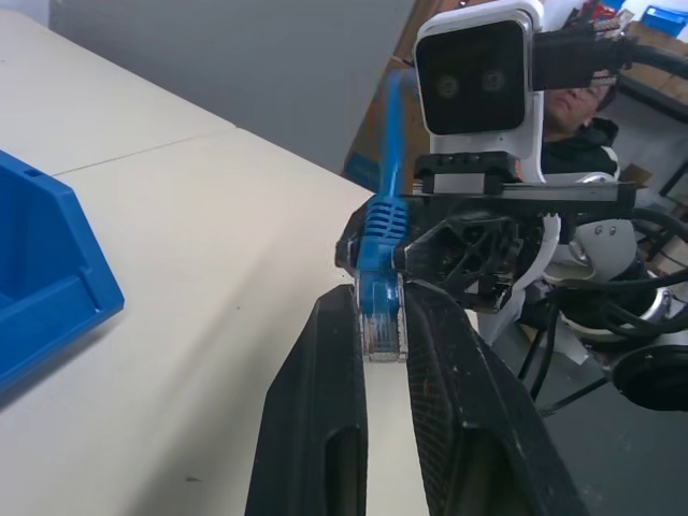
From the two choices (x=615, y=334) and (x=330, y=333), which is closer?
(x=330, y=333)

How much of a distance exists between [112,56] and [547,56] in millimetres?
754

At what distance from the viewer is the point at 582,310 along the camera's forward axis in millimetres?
296

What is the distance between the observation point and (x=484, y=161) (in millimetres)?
159

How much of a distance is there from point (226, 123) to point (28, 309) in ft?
1.636

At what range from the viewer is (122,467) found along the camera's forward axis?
0.180m

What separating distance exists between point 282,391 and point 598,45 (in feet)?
0.493

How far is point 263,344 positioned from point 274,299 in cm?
5.1

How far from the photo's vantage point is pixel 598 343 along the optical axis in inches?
12.07

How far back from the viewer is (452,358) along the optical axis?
0.068 metres

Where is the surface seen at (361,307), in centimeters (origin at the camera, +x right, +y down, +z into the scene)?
(0.4, 1.1, 9.4)

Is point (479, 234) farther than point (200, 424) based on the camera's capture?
No

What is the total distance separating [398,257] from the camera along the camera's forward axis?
0.336ft

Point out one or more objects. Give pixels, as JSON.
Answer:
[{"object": "person", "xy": [581, 102]}, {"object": "blue cable", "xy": [377, 232]}]

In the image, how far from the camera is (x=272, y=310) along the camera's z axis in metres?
0.308

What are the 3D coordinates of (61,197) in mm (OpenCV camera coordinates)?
(-130, -29, 194)

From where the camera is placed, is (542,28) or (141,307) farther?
(141,307)

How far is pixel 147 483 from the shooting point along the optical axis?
17.9 centimetres
